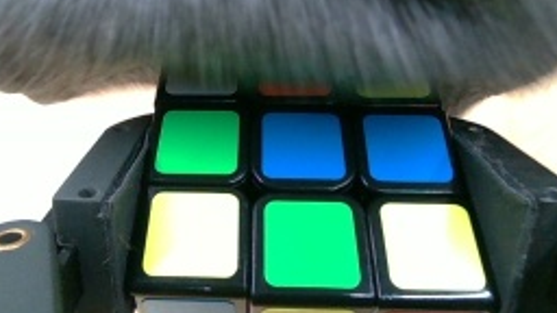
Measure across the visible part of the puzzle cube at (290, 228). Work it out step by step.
Real size: about 5.6 cm
Opposite edges: (140, 228), (477, 228)
Size in pixels = 477 - 140 = 337 px
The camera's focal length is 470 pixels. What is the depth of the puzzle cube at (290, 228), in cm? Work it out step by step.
Distance = focal length * real size / size in pixels = 470 * 5.6 / 337 = 7.8 cm
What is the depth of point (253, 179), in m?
0.09
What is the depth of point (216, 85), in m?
0.09
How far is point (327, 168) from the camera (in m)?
0.09
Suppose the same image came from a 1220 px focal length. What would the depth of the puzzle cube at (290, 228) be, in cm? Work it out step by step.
Distance = focal length * real size / size in pixels = 1220 * 5.6 / 337 = 20.3 cm
